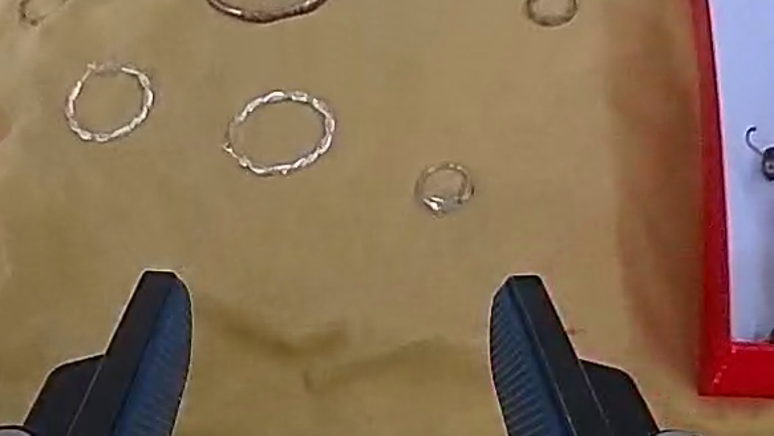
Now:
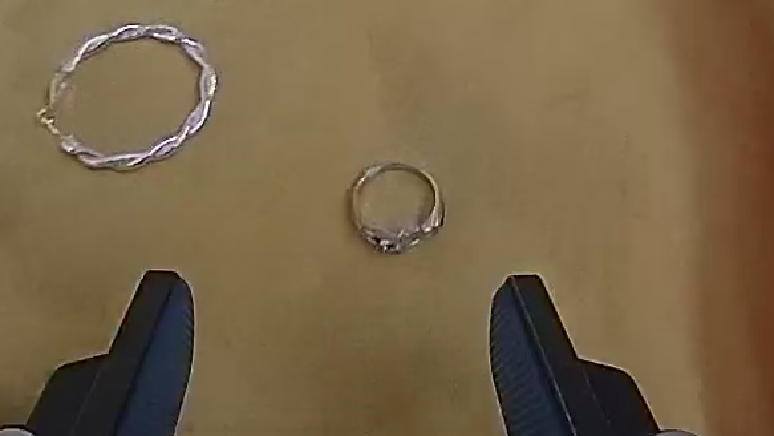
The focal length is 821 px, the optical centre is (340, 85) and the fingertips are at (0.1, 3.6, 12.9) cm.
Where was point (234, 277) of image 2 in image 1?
[348, 231]
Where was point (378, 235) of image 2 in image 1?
[435, 204]
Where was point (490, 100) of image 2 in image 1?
[501, 127]
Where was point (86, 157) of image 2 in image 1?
[256, 169]
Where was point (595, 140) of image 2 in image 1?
[564, 148]
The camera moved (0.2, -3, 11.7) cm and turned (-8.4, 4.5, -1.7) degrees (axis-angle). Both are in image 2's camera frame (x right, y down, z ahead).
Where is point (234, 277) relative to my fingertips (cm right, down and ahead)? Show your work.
Same point in image 1: (348, 231)
Lens distortion: small
Without the rotation = (348, 231) rotated by (8.4, -4.5, 1.7) degrees = (281, 109)
Parallax in y = 109 - 277 = -168 px
Pixels from centre = 109 - 85 = 24 px
Depth = (focal length × move down - pixels from centre × move ahead) / parallax = (821 × (-3) - 24 × 11.7) / (-168) = (-2463 - 280.8) / (-168) = -2743.8 / (-168) = 16.3 cm
Right of the camera = (x - centre x) × depth / focal length = (234 - 340) × 16.3 / 821 = -2.1 cm
Down from the camera = (y - centre y) × depth / focal length = (277 - 85) × 16.3 / 821 = 3.8 cm
From the fingertips = (right, down, depth) - fingertips = (-2.1, 3.8, 16.3) - (0.1, 3.6, 12.9) = (-2.2, 0.2, 3.4) cm
Would the fingertips close on that exact spot? no
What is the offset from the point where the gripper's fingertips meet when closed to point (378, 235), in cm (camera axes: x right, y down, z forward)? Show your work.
Same point in image 1: (435, 204)
Lens distortion: small
Without the rotation = (435, 204) rotated by (8.4, -4.5, 1.7) degrees = (368, 84)
Parallax in y = 84 - 235 = -151 px
Pixels from centre = 84 - 85 = -1 px
Depth = (focal length × move down - pixels from centre × move ahead) / parallax = (821 × (-3) - (-1) × 11.7) / (-151) = (-2463 - (-11.7)) / (-151) = -2451.3 / (-151) = 16.2 cm
Right of the camera = (x - centre x) × depth / focal length = (378 - 340) × 16.2 / 821 = 0.7 cm
Down from the camera = (y - centre y) × depth / focal length = (235 - 85) × 16.2 / 821 = 3.0 cm
From the fingertips = (right, down, depth) - fingertips = (0.7, 3.0, 16.2) - (0.1, 3.6, 12.9) = (0.6, -0.6, 3.3) cm
Would the fingertips close on that exact spot? no
